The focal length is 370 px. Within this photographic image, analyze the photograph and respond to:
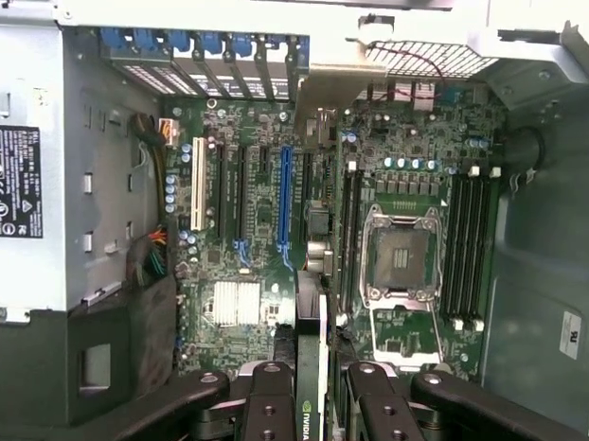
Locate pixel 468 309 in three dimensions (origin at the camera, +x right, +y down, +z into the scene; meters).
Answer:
(0.172, 0.089, 0.366)

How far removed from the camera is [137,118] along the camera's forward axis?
0.29m

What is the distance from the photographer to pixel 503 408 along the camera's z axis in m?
0.09

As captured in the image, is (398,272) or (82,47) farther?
(398,272)

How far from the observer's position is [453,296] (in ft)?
1.19

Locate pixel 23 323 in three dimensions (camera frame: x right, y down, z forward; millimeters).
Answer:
(-162, 61, 219)

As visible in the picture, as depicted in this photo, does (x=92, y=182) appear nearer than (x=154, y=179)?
Yes

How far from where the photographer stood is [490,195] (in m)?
0.35

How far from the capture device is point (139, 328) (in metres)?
0.27

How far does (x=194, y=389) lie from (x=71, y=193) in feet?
0.59

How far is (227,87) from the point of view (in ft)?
1.03

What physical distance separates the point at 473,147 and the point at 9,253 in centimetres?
37.5

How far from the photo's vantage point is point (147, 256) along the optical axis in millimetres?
312

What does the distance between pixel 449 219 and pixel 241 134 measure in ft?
0.71

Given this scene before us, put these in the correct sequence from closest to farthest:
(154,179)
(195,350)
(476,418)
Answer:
(476,418) < (154,179) < (195,350)

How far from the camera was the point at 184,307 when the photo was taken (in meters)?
0.37

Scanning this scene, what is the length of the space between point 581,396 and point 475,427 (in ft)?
0.71
